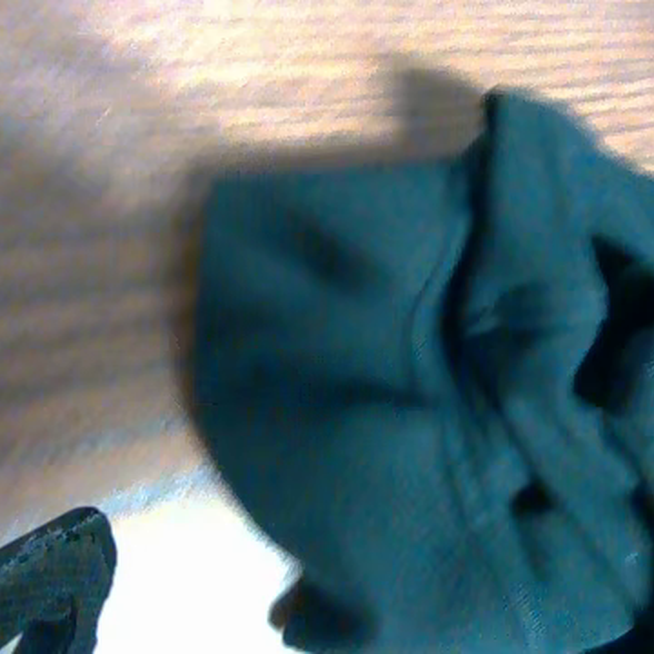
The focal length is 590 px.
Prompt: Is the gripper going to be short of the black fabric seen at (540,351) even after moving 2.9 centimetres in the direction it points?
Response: yes

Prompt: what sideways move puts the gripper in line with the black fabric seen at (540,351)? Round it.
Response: right: 0.04 metres

